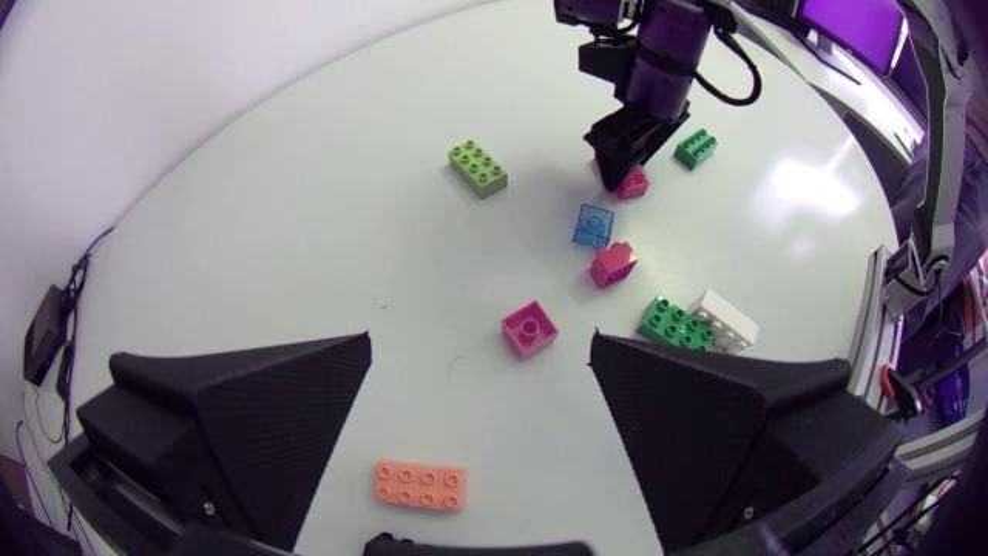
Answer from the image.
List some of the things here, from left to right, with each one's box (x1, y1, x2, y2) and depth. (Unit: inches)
1. orange toy brick: [374, 460, 466, 511], 7.8 in
2. green toy brick: [448, 141, 508, 198], 13.0 in
3. pink toy brick: [502, 301, 557, 358], 10.2 in
4. blue translucent toy brick: [573, 204, 614, 249], 11.5 in
5. pink toy brick: [590, 242, 638, 289], 10.4 in
6. pink toy brick: [614, 167, 650, 199], 12.6 in
7. lime green toy brick: [638, 297, 713, 351], 9.7 in
8. lime green toy brick: [675, 128, 718, 170], 13.3 in
9. white toy brick: [690, 289, 760, 354], 8.9 in

